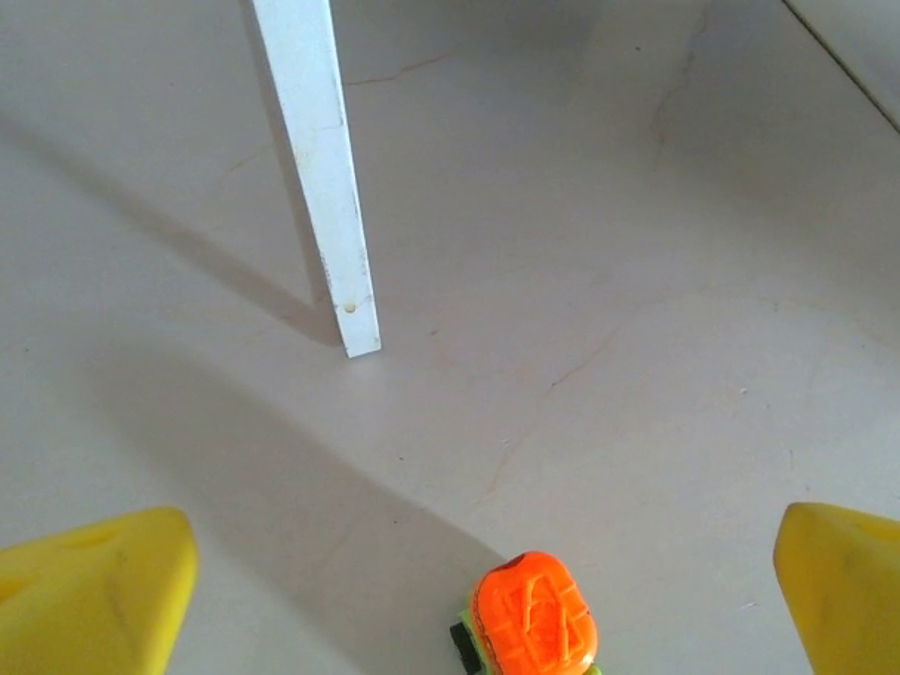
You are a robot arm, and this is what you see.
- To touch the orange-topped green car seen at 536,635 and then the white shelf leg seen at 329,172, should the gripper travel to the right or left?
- Left.
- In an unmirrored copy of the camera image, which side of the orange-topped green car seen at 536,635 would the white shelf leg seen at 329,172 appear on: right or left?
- Left.
